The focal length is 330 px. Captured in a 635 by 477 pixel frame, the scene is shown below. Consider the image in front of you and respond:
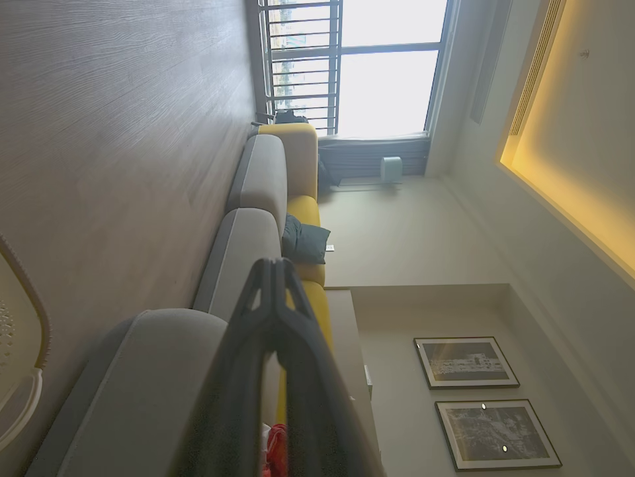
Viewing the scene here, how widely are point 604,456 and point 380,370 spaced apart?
3.914ft

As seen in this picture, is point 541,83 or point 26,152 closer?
point 26,152

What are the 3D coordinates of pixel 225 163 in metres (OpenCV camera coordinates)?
(-0.558, -0.454, 1.896)

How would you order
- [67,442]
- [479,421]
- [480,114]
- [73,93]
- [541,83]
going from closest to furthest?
[67,442] < [73,93] < [479,421] < [541,83] < [480,114]

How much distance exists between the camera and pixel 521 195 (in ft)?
8.467

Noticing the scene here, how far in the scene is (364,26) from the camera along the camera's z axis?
294.5cm

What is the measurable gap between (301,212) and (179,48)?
4.914ft

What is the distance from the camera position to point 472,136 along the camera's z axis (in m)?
3.169

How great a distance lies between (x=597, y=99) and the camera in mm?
2041

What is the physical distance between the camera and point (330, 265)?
252.8 cm

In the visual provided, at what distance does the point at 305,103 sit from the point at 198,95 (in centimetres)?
206.8

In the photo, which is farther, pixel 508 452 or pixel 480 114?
pixel 480 114

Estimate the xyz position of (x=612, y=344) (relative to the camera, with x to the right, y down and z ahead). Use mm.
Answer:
(1607, 577, 1890)

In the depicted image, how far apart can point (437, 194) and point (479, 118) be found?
77.4 centimetres

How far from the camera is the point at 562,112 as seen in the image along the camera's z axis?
231.0 centimetres

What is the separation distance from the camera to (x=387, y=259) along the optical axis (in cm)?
263.2

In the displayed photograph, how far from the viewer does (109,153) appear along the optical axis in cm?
75.1

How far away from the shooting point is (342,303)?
2.246m

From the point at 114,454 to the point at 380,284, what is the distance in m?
2.100

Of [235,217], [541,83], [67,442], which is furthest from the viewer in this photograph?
[541,83]

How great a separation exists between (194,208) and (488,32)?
292.7 cm

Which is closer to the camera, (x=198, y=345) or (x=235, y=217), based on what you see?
(x=198, y=345)

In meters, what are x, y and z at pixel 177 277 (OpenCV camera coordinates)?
(-0.530, 0.150, 1.180)
